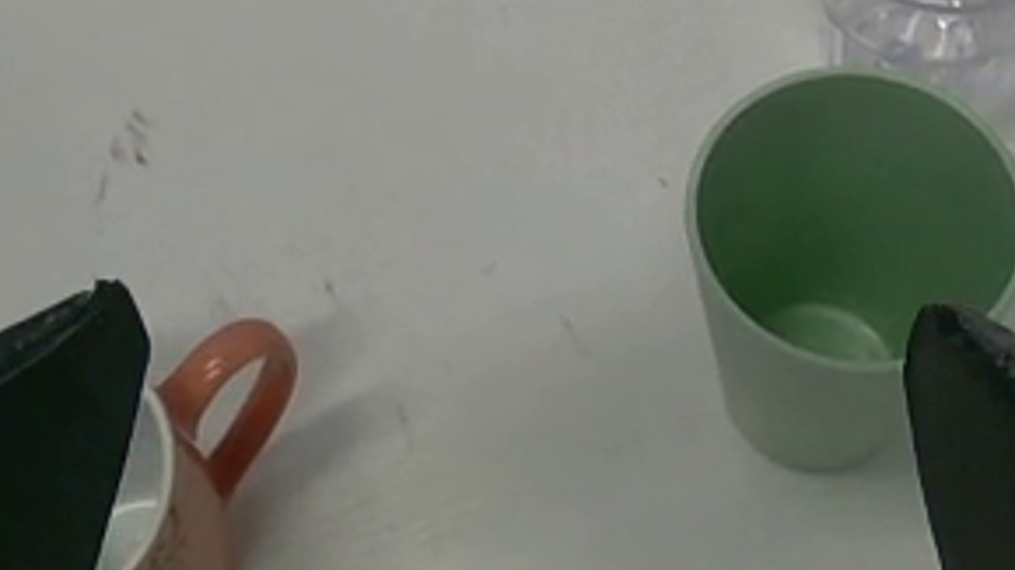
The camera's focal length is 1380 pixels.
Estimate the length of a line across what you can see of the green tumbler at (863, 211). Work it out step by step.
Actual size ≈ 9.9 cm
Endpoints: (721, 380), (954, 105)
Size in the image = √((954 - 721)² + (380 - 105)²) = 360 px
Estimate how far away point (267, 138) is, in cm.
52.1
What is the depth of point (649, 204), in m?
0.496
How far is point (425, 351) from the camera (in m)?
0.473
